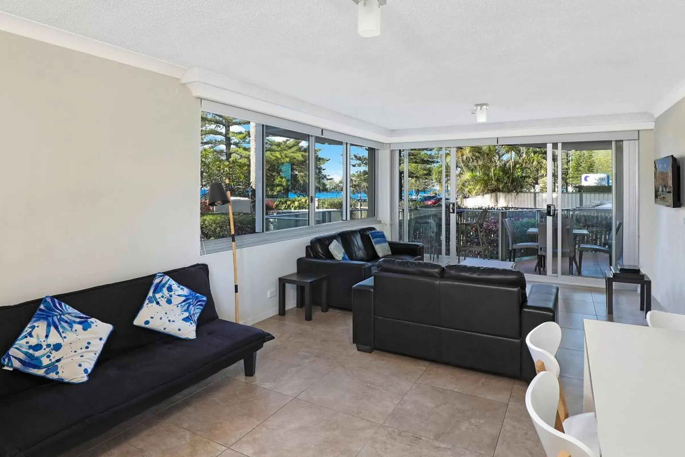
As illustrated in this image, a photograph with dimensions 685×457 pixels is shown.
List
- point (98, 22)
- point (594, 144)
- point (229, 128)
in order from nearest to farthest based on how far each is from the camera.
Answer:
point (98, 22) < point (229, 128) < point (594, 144)

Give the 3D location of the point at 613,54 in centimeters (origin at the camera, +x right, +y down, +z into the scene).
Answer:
(204, -131, 349)

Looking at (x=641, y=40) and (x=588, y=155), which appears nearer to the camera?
(x=641, y=40)

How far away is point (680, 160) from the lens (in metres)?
4.73

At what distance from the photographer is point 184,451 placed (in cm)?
243

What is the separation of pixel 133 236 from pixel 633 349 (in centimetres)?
327

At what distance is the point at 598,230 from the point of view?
270 inches

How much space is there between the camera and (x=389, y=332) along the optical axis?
12.6 feet

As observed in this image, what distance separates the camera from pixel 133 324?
3.06 metres

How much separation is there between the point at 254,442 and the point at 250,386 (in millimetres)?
748

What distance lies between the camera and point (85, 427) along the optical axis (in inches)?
84.7

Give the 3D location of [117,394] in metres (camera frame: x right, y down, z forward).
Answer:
(-1.21, 0.89, 2.37)

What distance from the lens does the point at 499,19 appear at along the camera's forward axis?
2.77 meters

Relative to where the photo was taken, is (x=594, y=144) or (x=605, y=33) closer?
(x=605, y=33)

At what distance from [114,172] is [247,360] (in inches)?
67.8

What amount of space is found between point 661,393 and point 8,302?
329cm

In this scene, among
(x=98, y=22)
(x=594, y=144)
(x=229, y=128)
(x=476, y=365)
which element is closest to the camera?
(x=98, y=22)

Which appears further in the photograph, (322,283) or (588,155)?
(588,155)

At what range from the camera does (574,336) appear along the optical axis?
4319 millimetres

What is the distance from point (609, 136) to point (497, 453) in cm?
547

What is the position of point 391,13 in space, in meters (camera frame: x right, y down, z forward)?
(0.28, -1.25, 2.66)

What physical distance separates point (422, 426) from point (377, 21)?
7.57 ft

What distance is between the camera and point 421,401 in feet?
9.98
